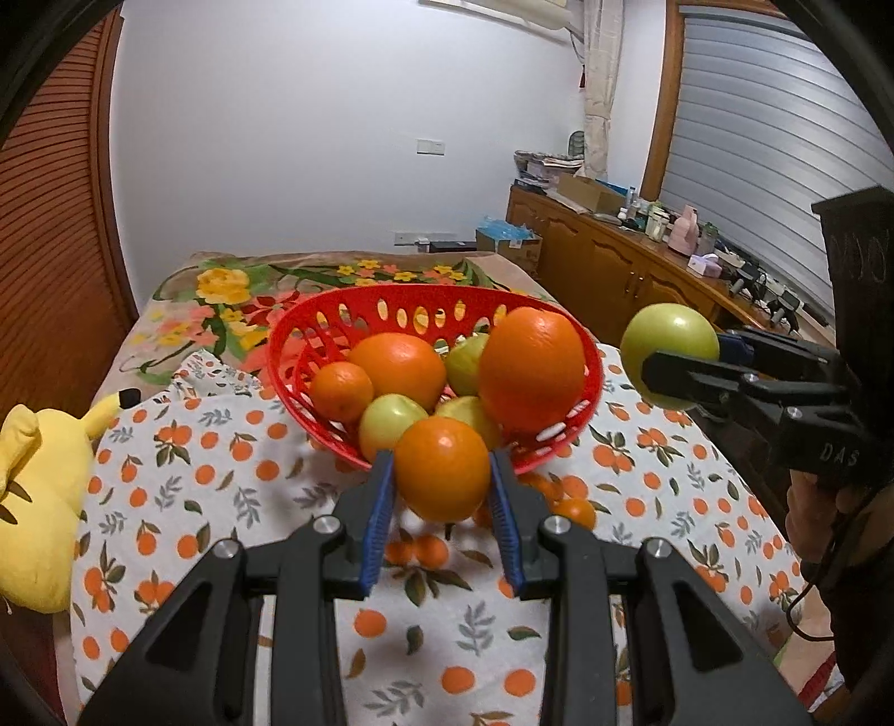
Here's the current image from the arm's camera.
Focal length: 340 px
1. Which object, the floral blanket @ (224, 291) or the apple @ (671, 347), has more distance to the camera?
the floral blanket
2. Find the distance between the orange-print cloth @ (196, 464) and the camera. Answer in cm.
23.9cm
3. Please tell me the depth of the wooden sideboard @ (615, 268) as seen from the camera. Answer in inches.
55.9in
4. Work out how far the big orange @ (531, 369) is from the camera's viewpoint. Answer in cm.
20.9cm
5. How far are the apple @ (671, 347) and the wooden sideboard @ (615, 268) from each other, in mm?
1548mm
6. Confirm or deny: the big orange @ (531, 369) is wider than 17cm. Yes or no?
no
